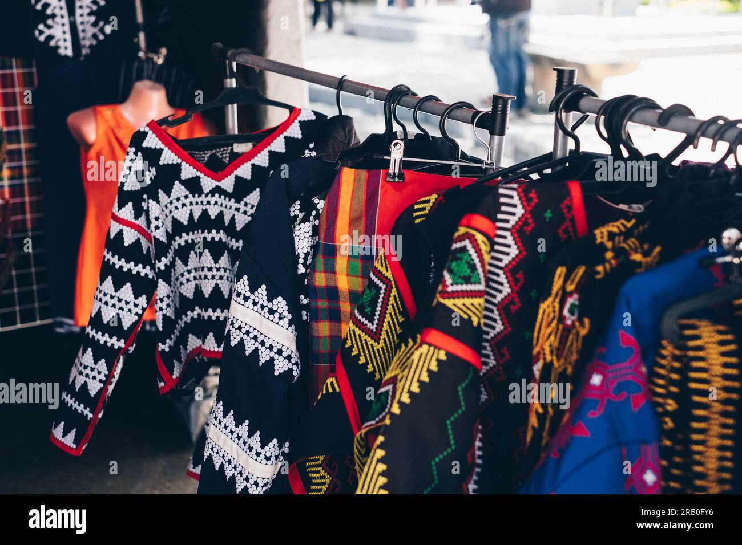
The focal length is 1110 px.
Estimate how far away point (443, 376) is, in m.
1.310
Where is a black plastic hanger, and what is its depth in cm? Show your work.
Location: (229, 97)
Edges: (157, 121), (292, 106)
Size in the image = sqrt((292 - 157)^2 + (121 - 106)^2) = 136 px
Physical size ≈ 24.2 cm
Depth = focal length * physical size / size in the image = 1110 * 24.2 / 136 = 197.5 cm
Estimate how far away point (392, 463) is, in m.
1.309
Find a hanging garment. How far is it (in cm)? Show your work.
Location: (263, 222)
Edges: (204, 489), (334, 116)
Size in the image = sqrt((334 - 204)^2 + (489 - 116)^2) = 395 px
Physical size ≈ 58.0 cm
Depth = focal length * physical size / size in the image = 1110 * 58.0 / 395 = 163.0 cm
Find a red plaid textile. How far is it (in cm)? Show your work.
Location: (354, 253)
Edges: (311, 397), (385, 170)
Size in the image = sqrt((385 - 311)^2 + (397 - 170)^2) = 239 px
Physical size ≈ 33.5 cm
Depth = focal length * physical size / size in the image = 1110 * 33.5 / 239 = 155.6 cm
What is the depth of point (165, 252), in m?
1.916
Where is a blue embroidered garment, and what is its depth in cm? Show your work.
Location: (620, 394)
Edges: (578, 492), (682, 256)
Size in the image = sqrt((682 - 578)^2 + (492 - 256)^2) = 258 px
Physical size ≈ 28.7 cm
Depth = focal length * physical size / size in the image = 1110 * 28.7 / 258 = 123.5 cm
